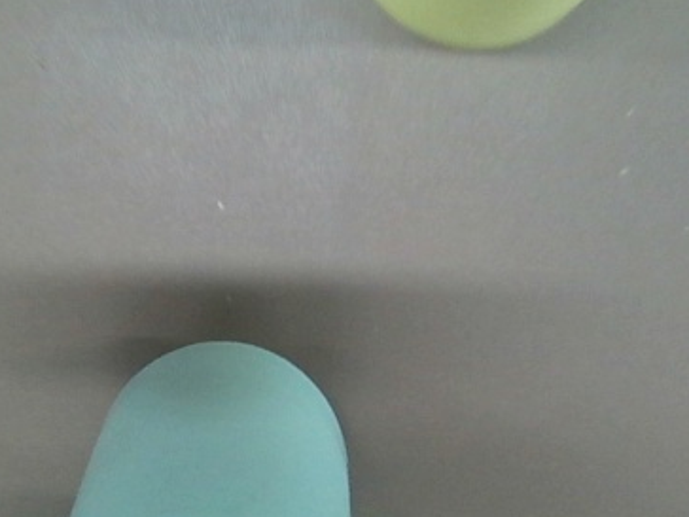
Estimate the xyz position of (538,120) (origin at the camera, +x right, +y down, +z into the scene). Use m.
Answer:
(0.054, -0.039, 0.218)

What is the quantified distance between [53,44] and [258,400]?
4.61 inches

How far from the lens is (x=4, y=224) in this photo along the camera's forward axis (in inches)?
8.05

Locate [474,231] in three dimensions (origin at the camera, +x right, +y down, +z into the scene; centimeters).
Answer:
(3.7, -0.7, 21.9)

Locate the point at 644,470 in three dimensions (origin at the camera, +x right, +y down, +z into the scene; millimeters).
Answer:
(91, 65, 230)

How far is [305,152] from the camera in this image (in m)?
0.21

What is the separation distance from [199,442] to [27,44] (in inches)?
5.03

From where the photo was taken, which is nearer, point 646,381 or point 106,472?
point 106,472

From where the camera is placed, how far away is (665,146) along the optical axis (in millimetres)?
222

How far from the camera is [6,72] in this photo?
0.20 m

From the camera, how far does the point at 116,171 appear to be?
207mm

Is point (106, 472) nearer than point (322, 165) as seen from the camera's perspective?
Yes

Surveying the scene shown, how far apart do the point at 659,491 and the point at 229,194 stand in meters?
0.16

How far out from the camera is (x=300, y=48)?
0.21m

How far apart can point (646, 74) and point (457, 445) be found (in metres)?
0.12

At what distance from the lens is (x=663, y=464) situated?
0.755ft

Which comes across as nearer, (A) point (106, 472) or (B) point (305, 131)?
(A) point (106, 472)

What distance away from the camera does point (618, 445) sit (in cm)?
22.8

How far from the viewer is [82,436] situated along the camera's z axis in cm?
21.2

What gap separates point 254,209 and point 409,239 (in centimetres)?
4.6

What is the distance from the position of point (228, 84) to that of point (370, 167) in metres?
0.05
